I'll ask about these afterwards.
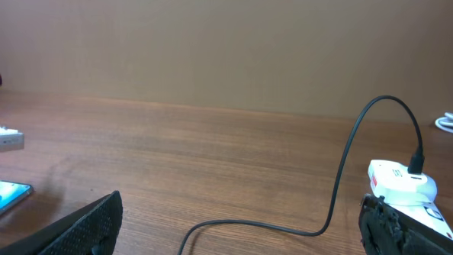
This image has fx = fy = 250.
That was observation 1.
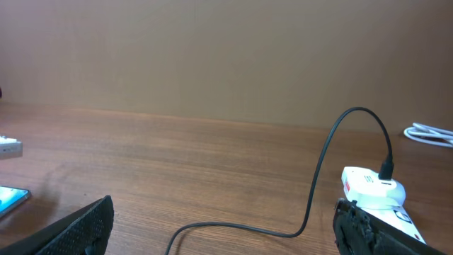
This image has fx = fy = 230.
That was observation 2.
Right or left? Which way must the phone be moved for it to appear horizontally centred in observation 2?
Right
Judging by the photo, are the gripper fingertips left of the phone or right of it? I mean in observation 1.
Right
